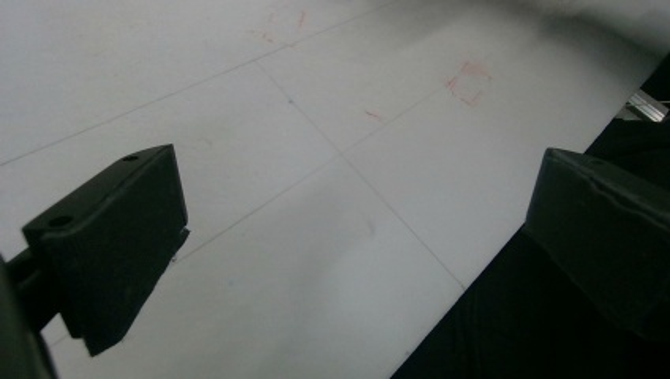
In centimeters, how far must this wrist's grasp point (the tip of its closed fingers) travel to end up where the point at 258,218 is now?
9.2

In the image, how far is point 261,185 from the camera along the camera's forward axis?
194 mm

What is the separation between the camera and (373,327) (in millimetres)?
172

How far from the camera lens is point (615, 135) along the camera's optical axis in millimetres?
284

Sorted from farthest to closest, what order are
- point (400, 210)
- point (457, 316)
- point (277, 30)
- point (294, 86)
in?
point (277, 30), point (294, 86), point (400, 210), point (457, 316)

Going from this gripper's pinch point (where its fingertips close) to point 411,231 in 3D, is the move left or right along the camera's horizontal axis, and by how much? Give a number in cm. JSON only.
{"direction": "right", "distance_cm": 4.0}

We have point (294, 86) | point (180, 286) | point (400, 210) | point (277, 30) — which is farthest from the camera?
point (277, 30)

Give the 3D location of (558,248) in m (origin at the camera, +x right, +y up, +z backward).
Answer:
(0.052, -0.014, -0.079)

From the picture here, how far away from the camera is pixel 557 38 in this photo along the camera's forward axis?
332mm

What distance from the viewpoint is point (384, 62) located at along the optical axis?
0.263 metres

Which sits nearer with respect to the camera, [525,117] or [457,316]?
[457,316]

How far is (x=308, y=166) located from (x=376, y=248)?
2.47 inches

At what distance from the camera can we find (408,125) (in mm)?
239

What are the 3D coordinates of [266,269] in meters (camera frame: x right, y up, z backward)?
(-0.035, -0.040, -0.174)

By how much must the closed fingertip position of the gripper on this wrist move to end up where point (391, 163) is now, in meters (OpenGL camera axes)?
(0.031, 0.012, -0.113)

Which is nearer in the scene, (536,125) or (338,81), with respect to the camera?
(338,81)

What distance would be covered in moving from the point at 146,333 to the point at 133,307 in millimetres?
100

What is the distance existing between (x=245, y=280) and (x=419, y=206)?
11.1 cm

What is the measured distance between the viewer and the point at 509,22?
327 mm

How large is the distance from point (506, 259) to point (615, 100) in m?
0.220

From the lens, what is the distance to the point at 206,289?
163 mm

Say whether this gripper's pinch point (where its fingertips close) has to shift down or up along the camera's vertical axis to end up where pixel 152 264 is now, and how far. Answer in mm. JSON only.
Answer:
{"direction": "down", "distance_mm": 21}

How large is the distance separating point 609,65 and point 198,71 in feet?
1.230

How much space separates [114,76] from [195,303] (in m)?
0.147

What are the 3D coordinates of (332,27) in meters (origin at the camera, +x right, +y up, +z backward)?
(-0.002, 0.127, -0.268)

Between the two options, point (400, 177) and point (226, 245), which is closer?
point (226, 245)

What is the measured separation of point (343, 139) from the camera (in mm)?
221
